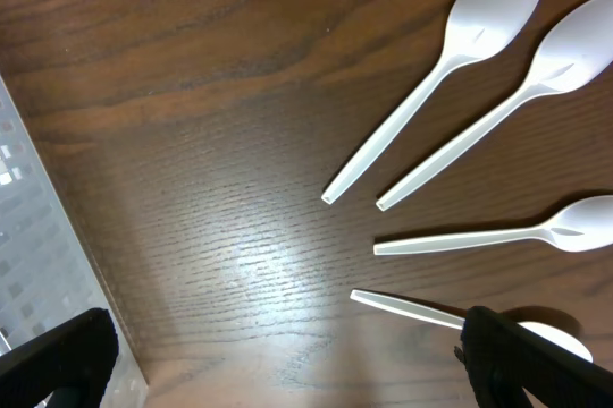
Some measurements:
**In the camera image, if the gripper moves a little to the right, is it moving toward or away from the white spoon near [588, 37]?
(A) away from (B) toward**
(B) toward

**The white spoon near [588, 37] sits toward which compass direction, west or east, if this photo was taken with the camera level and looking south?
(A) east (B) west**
(B) west

